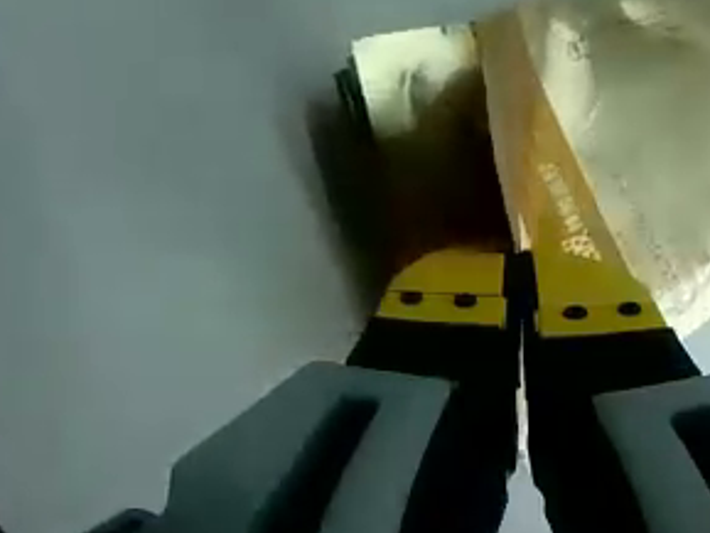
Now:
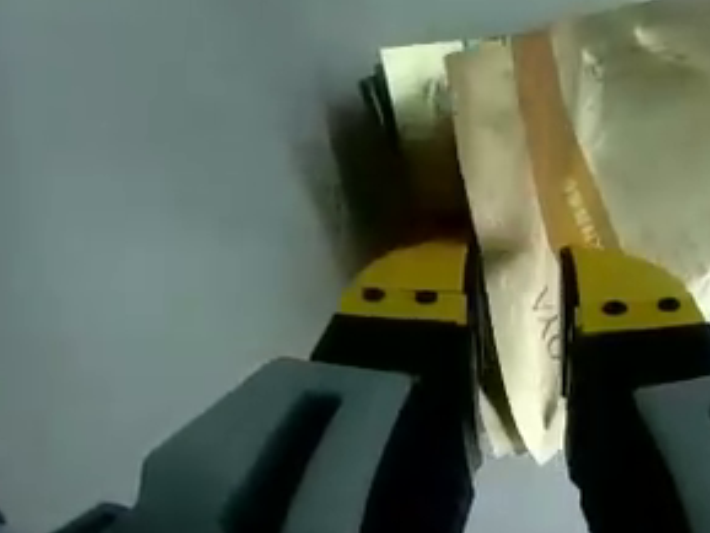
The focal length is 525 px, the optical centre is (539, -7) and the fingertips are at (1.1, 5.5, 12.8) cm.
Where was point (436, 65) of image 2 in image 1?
[411, 53]
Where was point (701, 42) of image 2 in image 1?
[696, 13]
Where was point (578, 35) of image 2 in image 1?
[555, 11]
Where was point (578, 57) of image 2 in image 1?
[556, 35]
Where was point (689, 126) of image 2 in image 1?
[685, 102]
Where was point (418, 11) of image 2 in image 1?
out of view
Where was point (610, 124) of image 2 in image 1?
[597, 104]
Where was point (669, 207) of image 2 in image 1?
[666, 189]
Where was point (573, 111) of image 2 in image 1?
[554, 93]
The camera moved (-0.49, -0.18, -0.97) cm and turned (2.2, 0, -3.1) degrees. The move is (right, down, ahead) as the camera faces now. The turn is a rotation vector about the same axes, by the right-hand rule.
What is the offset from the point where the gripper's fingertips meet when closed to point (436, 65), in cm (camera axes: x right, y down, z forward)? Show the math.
Same point in image 1: (411, 53)
Lens distortion: small
Corrected for the turn = (411, 53) rotated by (-2.2, 0, 3.1) degrees = (407, 66)
Parallax in x = 407 - 436 = -29 px
Pixels from centre = 407 - 539 = -132 px
Depth = (focal length * move right - pixels from centre * move ahead) / parallax = (525 * (-0.49) - (-132) * (-0.97)) / (-29) = (-257.25 - 128.04) / (-29) = -385.29 / (-29) = 13.3 cm
Right of the camera = (x - centre x) * depth / focal length = (436 - 539) * 13.3 / 525 = -2.6 cm
Down from the camera = (y - centre y) * depth / focal length = (65 - (-7)) * 13.3 / 525 = 1.8 cm
Offset = (right, down, depth) - fingertips = (-2.6, 1.8, 13.3) - (1.1, 5.5, 12.8) = (-3.7, -3.7, 0.5) cm
If I closed now, would that point be between the fingertips? no
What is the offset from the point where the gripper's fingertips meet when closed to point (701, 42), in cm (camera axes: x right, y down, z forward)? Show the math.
Same point in image 1: (696, 13)
Lens distortion: small
Corrected for the turn = (696, 13) rotated by (-2.2, 0, 3.1) degrees = (695, 42)
Parallax in x = 695 - 701 = -6 px, too small to triangulate
Depth ~ 20.4 cm
Right of the camera ~ 6.5 cm
Down from the camera ~ 2.0 cm
Offset = (right, down, depth) - fingertips = (6.5, 2.0, 20.4) - (1.1, 5.5, 12.8) = (5.4, -3.5, 7.6) cm
If I closed now, would that point be between the fingertips? no
